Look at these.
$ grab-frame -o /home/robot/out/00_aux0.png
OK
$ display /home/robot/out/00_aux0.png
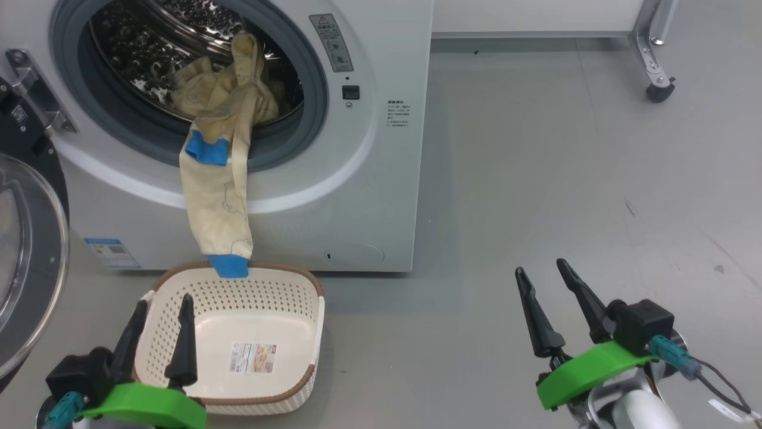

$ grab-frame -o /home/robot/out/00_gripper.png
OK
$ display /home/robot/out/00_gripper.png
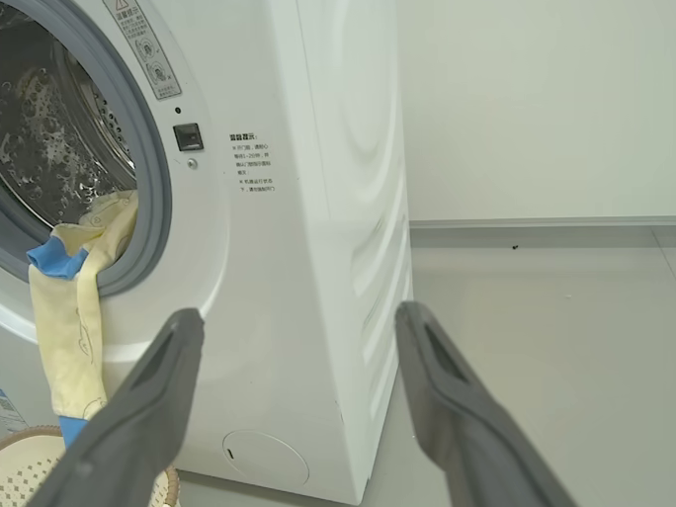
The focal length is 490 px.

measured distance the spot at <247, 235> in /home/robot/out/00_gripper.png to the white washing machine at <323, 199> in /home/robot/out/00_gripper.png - 0.07 meters.
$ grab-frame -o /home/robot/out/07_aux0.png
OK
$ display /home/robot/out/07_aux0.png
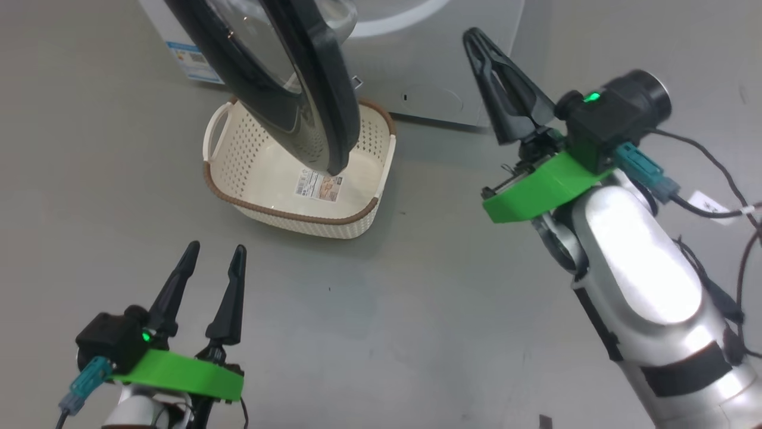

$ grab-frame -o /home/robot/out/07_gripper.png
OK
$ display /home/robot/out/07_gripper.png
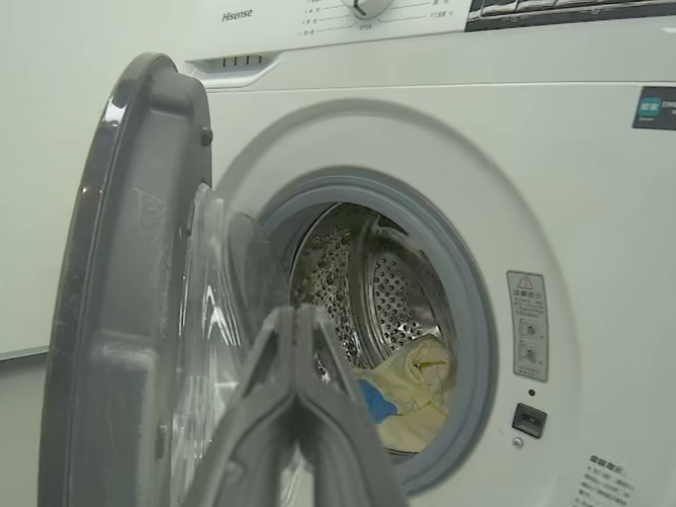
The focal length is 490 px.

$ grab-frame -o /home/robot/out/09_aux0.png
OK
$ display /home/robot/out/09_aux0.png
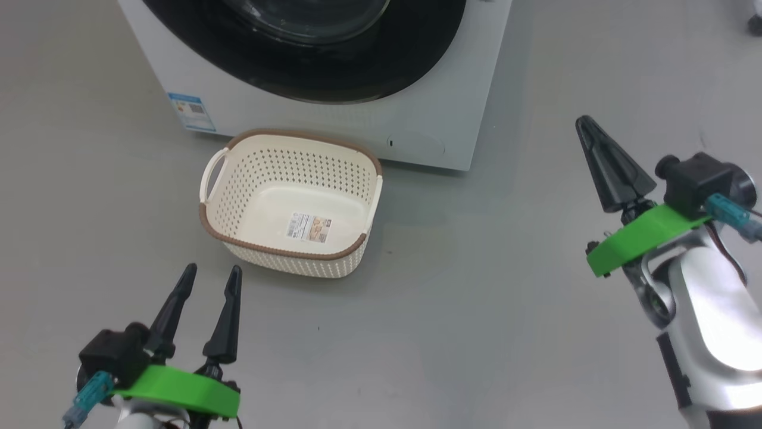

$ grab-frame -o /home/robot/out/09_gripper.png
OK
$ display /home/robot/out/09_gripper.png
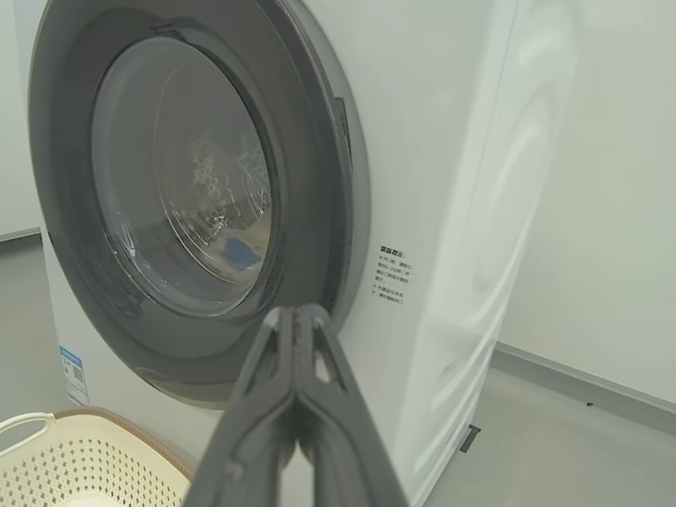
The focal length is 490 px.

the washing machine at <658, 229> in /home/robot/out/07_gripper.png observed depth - 0.29 meters.
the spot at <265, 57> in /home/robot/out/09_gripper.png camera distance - 0.35 meters.
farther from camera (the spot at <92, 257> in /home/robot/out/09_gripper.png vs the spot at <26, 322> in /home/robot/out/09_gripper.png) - The spot at <26, 322> in /home/robot/out/09_gripper.png.
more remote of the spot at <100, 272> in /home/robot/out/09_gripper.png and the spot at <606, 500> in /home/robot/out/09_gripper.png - The spot at <606, 500> in /home/robot/out/09_gripper.png.
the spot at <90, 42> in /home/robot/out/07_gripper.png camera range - 1.08 meters.
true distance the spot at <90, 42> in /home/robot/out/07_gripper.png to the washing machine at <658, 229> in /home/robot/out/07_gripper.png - 1.20 meters.
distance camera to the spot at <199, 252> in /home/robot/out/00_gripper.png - 0.43 meters.
